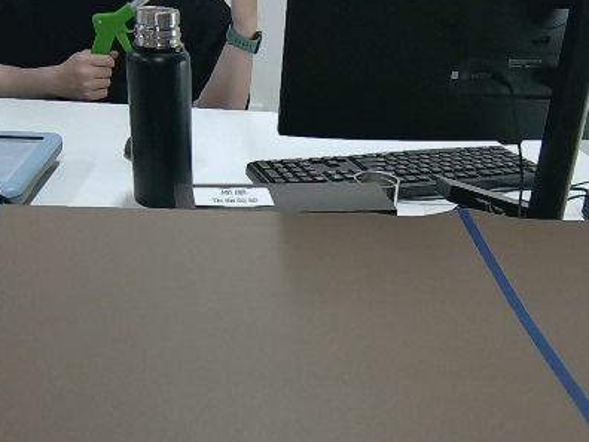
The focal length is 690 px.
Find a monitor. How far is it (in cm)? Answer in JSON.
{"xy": [432, 15], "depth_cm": 66.5}
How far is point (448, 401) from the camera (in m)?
0.39
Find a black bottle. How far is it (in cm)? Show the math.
Location: (158, 63)
Edge pixels: (129, 108), (190, 105)
Apparent span = √((190 − 129)² + (108 − 105)²) = 61 px
Physical span ≈ 6.8 cm
Distance from the camera = focal length × physical span / apparent span = 690 × 6.8 / 61 = 76.9 cm
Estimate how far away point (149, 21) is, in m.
0.74
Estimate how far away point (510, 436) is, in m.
0.37
